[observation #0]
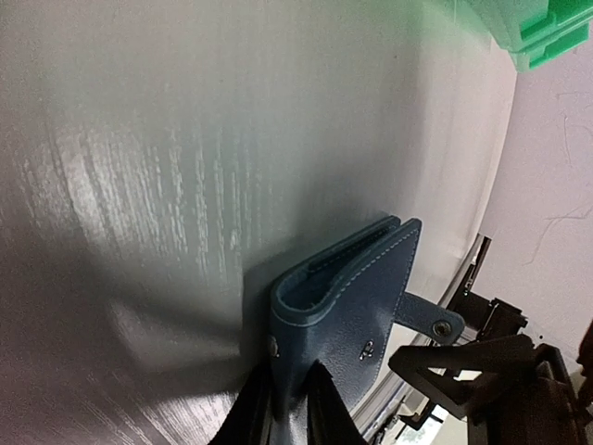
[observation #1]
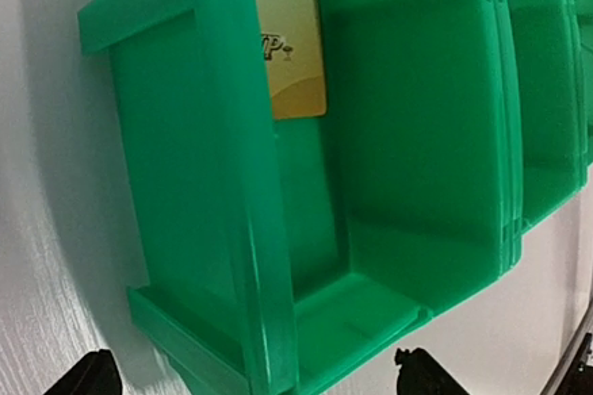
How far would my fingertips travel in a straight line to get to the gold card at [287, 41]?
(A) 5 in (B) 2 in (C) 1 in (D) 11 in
(A)

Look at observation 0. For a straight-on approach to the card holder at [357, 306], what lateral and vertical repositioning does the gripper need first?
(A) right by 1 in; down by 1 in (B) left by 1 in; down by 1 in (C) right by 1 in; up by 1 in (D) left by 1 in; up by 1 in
(C)

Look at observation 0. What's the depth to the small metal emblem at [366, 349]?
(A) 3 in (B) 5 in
(B)

